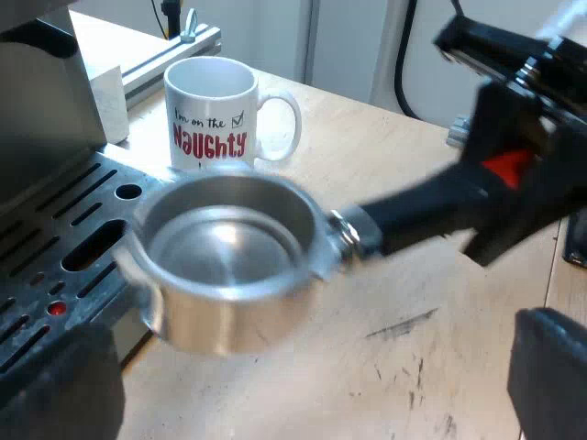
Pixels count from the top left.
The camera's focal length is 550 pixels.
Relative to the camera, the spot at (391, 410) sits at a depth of 14.4 in.
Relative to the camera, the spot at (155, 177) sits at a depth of 17.0 in.
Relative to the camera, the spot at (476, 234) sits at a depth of 10.3 in.
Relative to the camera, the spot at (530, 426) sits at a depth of 4.5 in.
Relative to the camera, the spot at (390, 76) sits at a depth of 55.1 in.
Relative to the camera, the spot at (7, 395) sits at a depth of 3.4 in.
